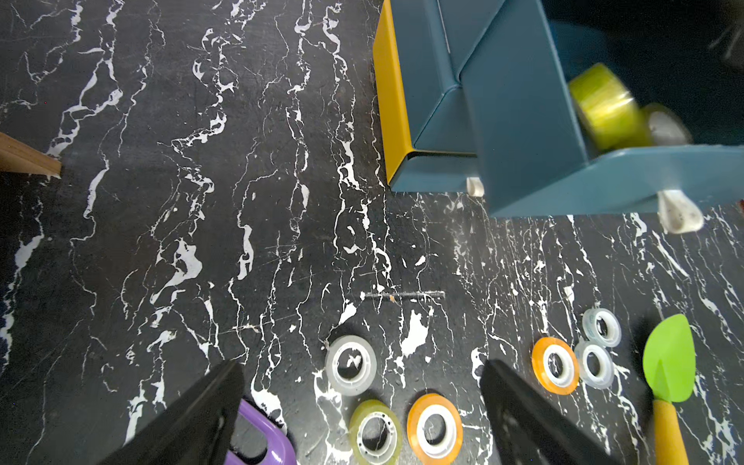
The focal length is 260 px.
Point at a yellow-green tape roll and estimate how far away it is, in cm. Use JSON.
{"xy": [370, 409], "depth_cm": 22.9}
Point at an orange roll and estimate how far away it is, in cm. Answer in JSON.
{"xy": [562, 384], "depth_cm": 28.3}
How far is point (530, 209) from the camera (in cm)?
15.8
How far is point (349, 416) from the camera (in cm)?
23.7
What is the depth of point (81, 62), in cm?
28.0
